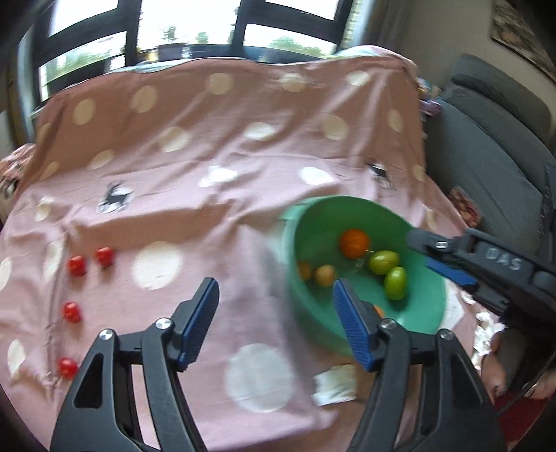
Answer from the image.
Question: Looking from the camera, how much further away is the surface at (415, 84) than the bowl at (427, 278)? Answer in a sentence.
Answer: The camera's distance to the surface at (415, 84) is greater than its distance to the bowl at (427, 278) by 219 mm.

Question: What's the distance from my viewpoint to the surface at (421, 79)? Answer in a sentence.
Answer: The camera is separated from the surface at (421, 79) by 664 mm.

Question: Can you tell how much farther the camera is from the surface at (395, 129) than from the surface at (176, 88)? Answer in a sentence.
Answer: Along the optical axis, the surface at (395, 129) lies beyond the surface at (176, 88) by 84 mm.

